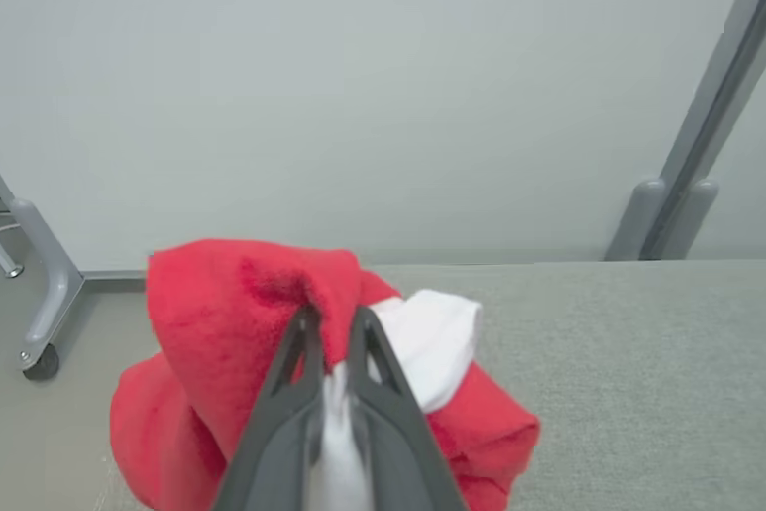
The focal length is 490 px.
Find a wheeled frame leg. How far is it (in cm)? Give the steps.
Position in the image: (38, 358)
Endpoints: (44, 222), (54, 374)
Apparent size = sqrt((54 - 44)**2 + (374 - 222)**2) = 152 px
Physical size ~ 25.9 cm
Distance from the camera = focal length * physical size / apparent size = 490 * 25.9 / 152 = 83.5 cm
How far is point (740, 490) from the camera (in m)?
0.251
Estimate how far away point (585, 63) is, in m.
0.550
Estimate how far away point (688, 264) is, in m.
0.389
